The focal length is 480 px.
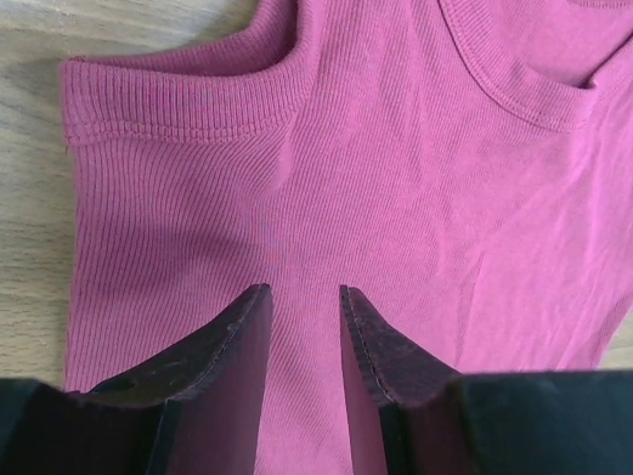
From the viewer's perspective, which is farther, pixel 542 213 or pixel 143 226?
pixel 542 213

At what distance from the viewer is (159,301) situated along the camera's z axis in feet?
0.535

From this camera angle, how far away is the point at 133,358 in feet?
0.543

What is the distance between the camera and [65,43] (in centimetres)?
13.2

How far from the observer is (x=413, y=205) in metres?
0.211

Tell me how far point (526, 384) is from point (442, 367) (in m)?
0.051

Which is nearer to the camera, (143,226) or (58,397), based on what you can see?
(58,397)

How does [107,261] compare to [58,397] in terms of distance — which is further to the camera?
[107,261]

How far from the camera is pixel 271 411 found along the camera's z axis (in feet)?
0.694

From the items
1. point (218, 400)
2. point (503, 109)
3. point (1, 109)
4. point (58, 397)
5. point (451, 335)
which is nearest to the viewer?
point (58, 397)

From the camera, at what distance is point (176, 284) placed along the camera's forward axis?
0.164m

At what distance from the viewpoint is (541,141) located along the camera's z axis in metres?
0.234

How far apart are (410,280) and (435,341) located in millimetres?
46

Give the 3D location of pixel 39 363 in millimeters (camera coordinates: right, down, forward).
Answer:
(-92, 42, 156)

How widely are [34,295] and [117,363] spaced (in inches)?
1.38

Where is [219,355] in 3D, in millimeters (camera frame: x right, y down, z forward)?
(-18, 22, 89)

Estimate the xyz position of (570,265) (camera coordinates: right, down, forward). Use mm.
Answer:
(155, 17, 285)

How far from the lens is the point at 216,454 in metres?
0.075

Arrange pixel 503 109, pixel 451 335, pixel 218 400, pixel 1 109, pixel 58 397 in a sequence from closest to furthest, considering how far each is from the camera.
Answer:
pixel 58 397 < pixel 218 400 < pixel 1 109 < pixel 503 109 < pixel 451 335

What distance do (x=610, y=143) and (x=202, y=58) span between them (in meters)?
0.231

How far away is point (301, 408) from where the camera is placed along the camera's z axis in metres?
0.219

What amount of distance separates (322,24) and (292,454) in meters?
0.188

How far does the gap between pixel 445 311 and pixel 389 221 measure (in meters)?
0.068
